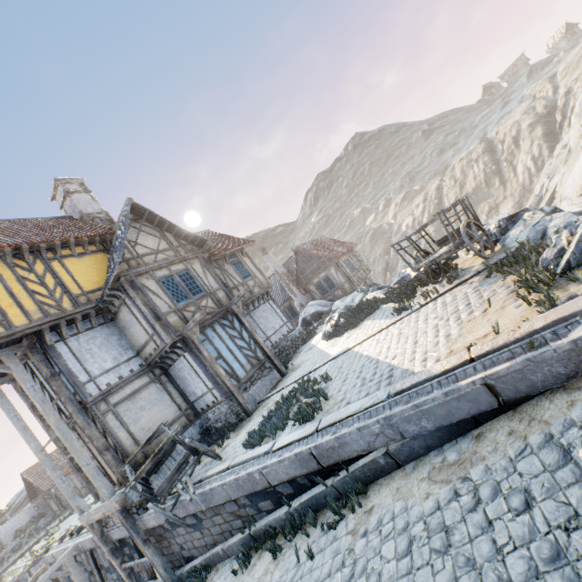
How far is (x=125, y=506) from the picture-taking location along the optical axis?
9.16m

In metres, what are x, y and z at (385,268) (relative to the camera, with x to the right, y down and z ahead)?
(16.61, -3.93, 51.34)

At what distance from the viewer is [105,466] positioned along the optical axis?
10.7m

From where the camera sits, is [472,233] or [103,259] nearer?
[472,233]

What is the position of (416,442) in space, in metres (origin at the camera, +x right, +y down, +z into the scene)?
(1.88, 2.26, 4.35)

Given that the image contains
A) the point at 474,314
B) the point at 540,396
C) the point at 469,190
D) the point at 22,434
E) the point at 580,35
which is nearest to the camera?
the point at 540,396

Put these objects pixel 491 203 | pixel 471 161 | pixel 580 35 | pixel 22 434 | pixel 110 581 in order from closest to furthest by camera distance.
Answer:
pixel 22 434
pixel 110 581
pixel 491 203
pixel 471 161
pixel 580 35

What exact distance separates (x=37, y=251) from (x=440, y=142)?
90.8 metres

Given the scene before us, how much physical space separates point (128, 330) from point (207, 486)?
279 inches

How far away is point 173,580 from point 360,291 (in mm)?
14871

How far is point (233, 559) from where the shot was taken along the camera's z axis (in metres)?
7.24

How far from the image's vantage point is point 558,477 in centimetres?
267

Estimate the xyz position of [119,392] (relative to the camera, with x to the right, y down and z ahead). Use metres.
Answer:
(-6.31, 3.73, 10.71)

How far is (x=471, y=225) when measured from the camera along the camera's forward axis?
7.88 meters

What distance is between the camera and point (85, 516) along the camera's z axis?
10.2 metres

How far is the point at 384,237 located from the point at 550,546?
61.0m

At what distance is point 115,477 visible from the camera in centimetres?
1059

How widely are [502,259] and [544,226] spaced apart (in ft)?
4.74

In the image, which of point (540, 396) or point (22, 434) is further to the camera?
point (22, 434)

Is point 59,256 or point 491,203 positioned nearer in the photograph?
point 59,256

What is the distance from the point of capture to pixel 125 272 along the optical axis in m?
11.0

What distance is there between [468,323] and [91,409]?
11511mm

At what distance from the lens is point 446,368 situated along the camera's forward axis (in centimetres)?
423
